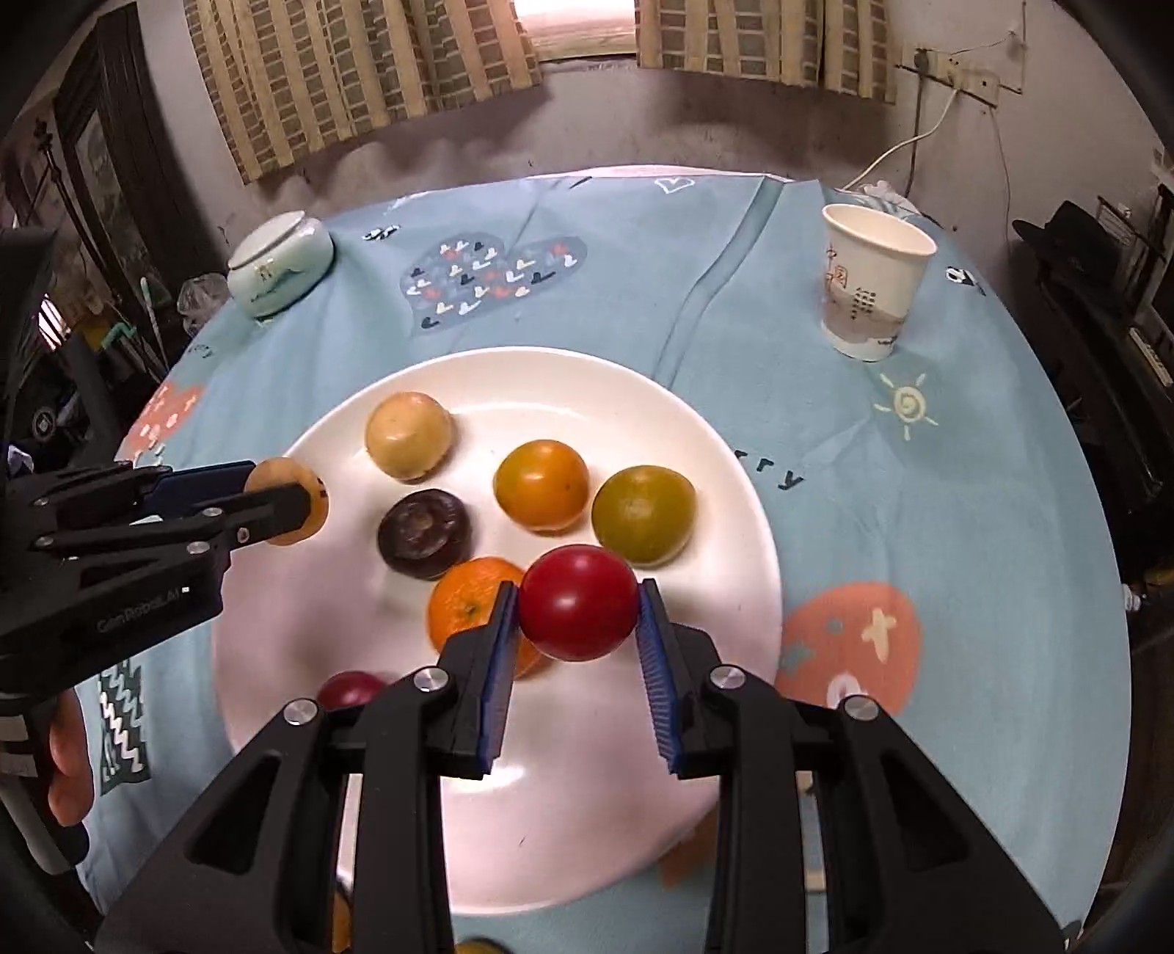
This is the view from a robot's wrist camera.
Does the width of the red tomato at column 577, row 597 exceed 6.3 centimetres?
no
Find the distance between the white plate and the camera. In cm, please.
about 13.3 centimetres
